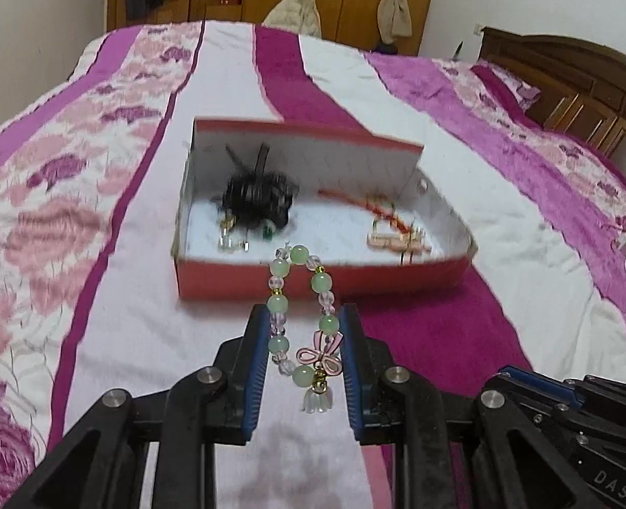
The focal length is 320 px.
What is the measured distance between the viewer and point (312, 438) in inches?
6.80

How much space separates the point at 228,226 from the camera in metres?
0.293

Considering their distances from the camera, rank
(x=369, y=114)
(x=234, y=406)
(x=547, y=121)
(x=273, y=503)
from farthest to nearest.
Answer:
(x=547, y=121) → (x=369, y=114) → (x=273, y=503) → (x=234, y=406)

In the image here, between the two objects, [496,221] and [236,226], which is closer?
[236,226]

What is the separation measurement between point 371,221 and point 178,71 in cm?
76.0

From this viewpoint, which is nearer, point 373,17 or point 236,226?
point 236,226

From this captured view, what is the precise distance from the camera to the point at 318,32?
205.1 centimetres

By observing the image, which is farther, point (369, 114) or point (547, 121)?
point (547, 121)

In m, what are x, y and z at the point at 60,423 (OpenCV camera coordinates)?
(-0.159, 0.112, 0.131)

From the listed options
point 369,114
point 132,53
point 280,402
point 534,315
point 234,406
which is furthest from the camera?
point 132,53

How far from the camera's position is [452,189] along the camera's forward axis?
0.448m

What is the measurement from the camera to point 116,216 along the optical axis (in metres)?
0.270

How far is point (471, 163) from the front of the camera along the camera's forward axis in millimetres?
573

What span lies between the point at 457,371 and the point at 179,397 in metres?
0.225

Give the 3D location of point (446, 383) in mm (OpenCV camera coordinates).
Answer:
(104, 101, 215)

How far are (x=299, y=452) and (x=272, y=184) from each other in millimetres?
236

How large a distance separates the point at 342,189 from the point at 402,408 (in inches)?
13.35

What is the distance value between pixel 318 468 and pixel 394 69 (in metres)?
1.313

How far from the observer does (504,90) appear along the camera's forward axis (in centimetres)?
120.9

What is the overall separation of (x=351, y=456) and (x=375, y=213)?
26.9cm

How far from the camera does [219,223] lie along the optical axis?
0.298 m

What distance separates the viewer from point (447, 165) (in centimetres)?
53.0

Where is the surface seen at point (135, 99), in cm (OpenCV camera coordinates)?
(-36.7, -31.8, 52.3)
